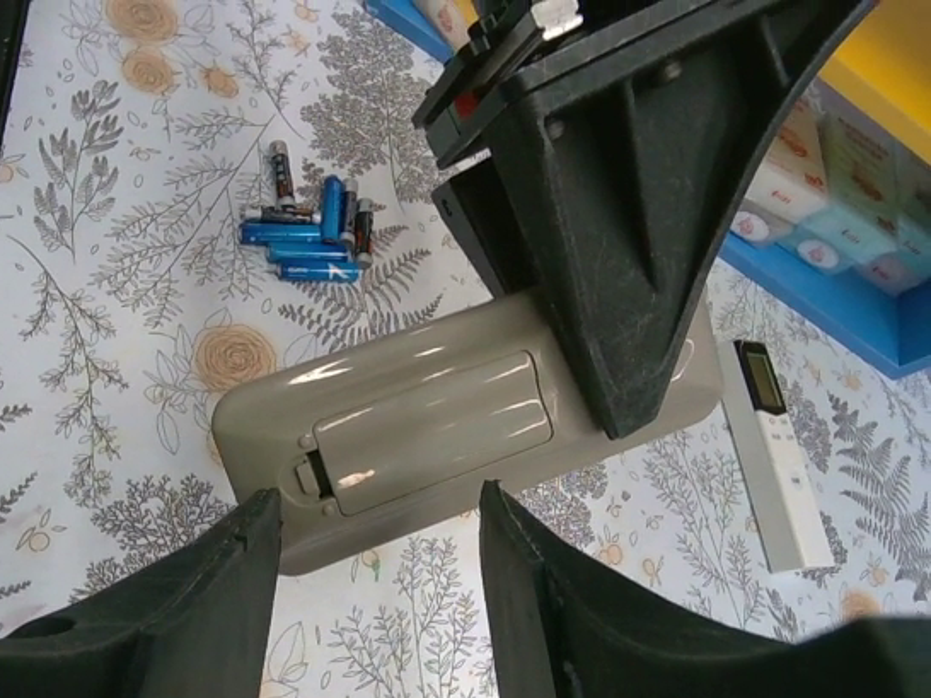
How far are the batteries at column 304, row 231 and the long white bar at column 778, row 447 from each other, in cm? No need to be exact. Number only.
32
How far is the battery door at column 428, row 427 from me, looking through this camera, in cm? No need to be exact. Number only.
16
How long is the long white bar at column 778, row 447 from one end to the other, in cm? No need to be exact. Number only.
15
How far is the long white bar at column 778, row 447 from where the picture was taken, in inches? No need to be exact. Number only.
16
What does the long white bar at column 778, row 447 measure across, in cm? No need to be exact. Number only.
4
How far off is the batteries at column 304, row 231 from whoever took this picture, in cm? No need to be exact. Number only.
35
